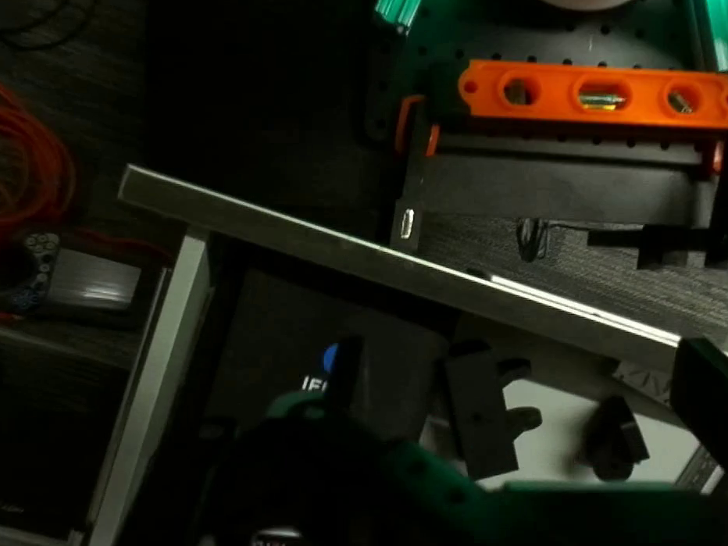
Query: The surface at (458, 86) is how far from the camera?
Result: Its depth is about 0.371 m.
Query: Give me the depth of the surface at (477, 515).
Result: Roughly 0.079 m.
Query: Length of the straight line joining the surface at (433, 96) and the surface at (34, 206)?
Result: That's roughly 0.996 m.
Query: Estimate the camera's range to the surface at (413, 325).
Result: Around 0.330 m.
